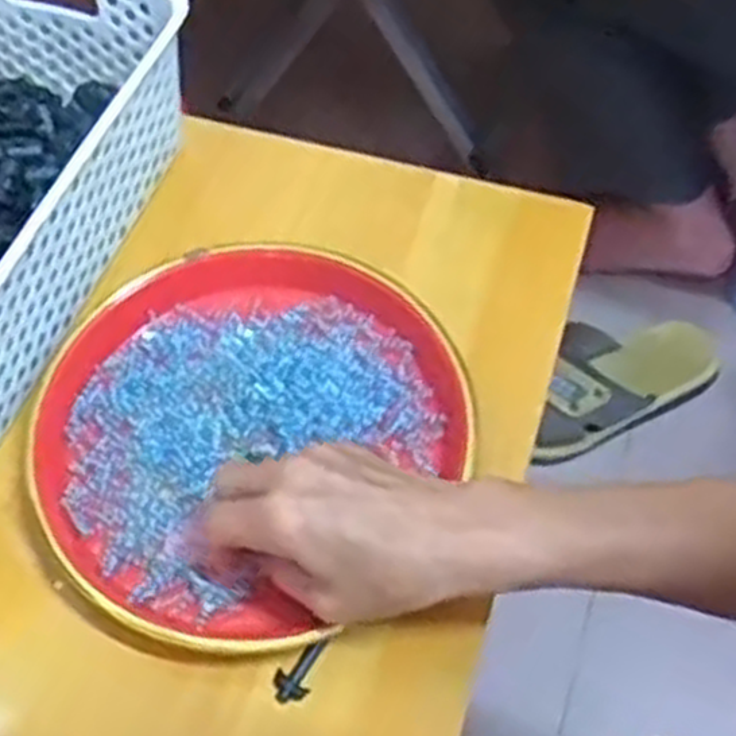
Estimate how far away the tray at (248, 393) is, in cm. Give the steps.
Edge pixels: (28, 444), (474, 444)
Actual size: about 23.6 cm
Apparent size = 474 - 28 = 446 px
Focal length: about 1070 px
Depth = focal length * actual size / apparent size = 1070 * 23.6 / 446 = 56.6 cm
